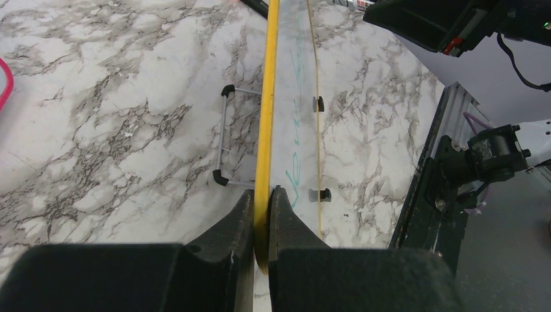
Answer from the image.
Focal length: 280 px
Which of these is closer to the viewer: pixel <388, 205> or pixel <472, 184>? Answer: pixel <388, 205>
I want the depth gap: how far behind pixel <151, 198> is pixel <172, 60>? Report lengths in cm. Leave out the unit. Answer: 7.8
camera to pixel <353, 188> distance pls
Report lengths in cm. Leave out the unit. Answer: 47.1
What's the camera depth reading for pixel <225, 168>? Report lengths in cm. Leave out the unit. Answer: 38.1
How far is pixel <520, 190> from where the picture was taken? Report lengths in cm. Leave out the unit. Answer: 70.4
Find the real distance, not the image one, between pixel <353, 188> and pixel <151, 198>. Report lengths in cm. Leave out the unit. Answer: 30.9
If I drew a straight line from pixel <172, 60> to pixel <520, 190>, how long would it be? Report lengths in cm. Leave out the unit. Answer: 85.2
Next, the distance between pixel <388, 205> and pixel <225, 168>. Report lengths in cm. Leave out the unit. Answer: 29.4
